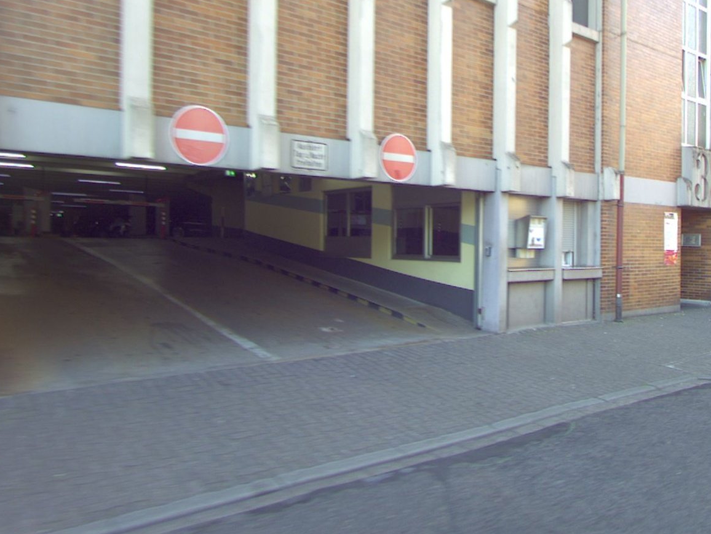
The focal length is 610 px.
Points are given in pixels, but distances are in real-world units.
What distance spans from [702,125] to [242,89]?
34.2ft

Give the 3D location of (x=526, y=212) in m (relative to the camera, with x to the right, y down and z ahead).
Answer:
(2.80, -0.85, 9.71)

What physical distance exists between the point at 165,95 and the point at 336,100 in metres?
2.06

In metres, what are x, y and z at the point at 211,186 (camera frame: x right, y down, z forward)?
(-5.61, -3.05, 24.54)

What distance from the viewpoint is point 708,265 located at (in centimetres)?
1288

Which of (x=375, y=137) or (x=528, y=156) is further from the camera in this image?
(x=528, y=156)

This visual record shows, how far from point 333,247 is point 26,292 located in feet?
19.3

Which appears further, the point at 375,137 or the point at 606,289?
the point at 606,289

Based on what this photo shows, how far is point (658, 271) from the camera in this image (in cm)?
1138

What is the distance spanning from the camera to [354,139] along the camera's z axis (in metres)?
7.45

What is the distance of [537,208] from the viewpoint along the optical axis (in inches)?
387

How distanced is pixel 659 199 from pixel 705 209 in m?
2.42

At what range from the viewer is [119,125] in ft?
19.9

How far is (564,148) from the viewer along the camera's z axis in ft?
31.2

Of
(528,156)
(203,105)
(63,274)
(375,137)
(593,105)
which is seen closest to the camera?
(203,105)

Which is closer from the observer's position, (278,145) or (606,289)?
(278,145)

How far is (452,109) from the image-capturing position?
27.4ft

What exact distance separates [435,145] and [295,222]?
23.3ft

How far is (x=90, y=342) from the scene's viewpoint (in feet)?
24.6

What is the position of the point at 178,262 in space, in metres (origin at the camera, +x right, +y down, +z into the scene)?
(-3.79, -0.11, 13.62)

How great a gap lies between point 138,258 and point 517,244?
8473 millimetres

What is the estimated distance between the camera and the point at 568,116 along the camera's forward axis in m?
9.48

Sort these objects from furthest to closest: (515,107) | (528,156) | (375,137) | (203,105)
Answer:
1. (528,156)
2. (515,107)
3. (375,137)
4. (203,105)
